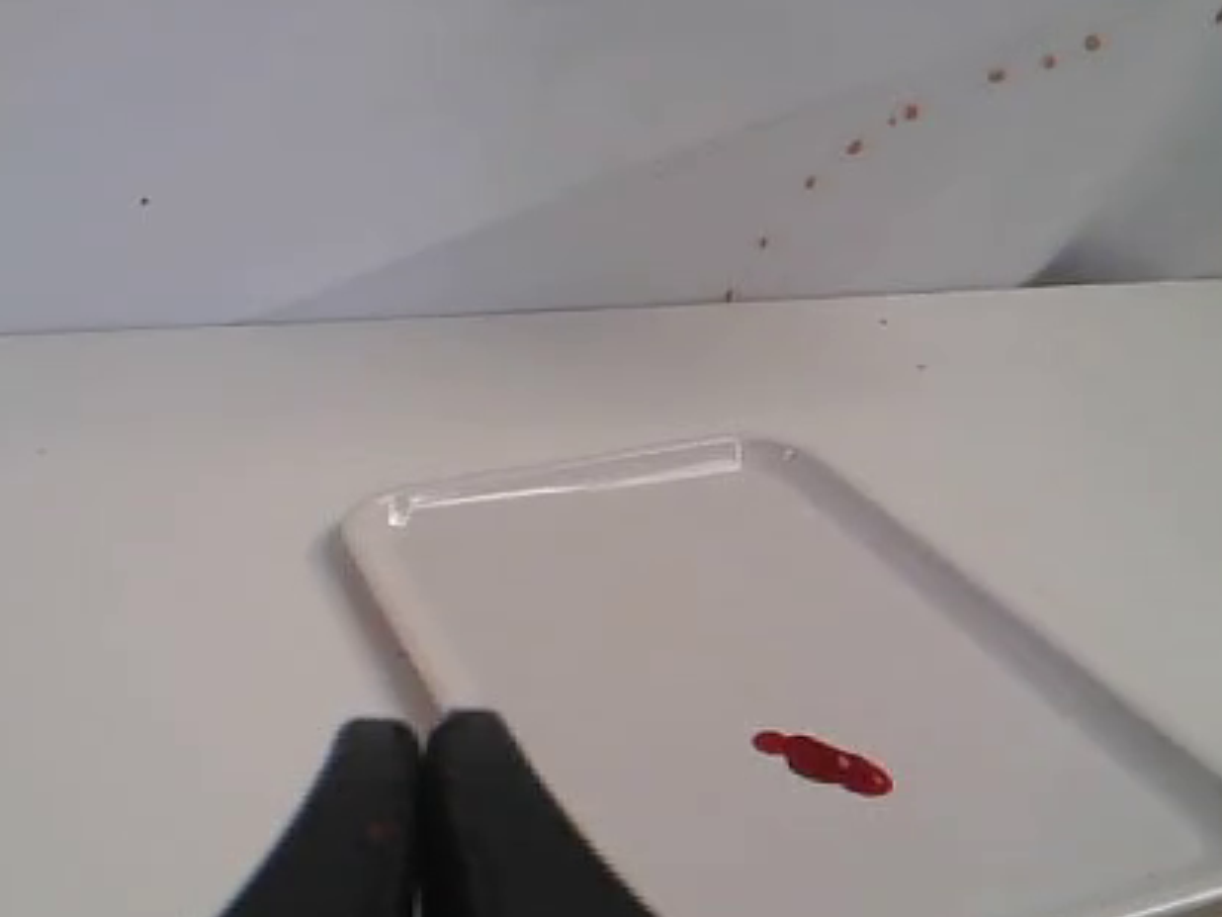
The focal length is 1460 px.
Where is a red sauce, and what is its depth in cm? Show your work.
Position in the image: (817, 761)
Endpoints: (754, 739), (891, 785)
Span in pixels = √((891 - 754)² + (785 - 739)²) = 145 px
Actual span ≈ 3.8 cm
Distance = focal length · actual span / span in pixels = 1460 · 3.8 / 145 = 38.3 cm
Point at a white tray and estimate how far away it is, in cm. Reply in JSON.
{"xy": [671, 600], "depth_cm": 47.1}
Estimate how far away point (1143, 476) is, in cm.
56.7
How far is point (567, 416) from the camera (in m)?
0.59
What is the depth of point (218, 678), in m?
0.43
